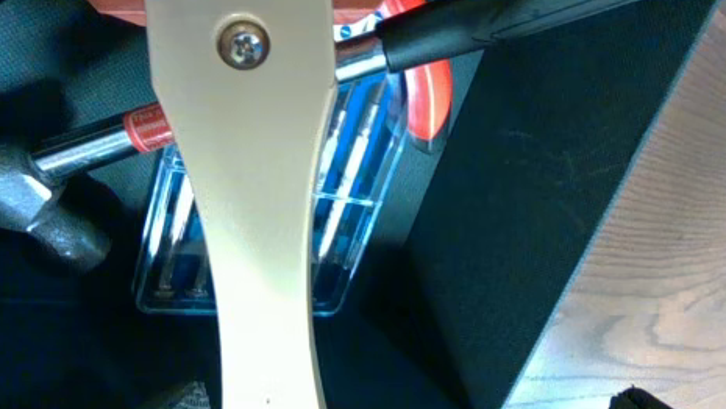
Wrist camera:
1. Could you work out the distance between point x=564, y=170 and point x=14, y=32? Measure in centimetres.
14.6 centimetres.
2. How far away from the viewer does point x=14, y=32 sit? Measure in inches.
5.0 inches.
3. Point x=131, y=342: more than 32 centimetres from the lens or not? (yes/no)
No.
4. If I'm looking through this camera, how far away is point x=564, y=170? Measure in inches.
5.9 inches.
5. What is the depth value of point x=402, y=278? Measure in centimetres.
20.6 centimetres.
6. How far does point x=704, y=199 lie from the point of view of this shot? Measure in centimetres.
34.1 centimetres.
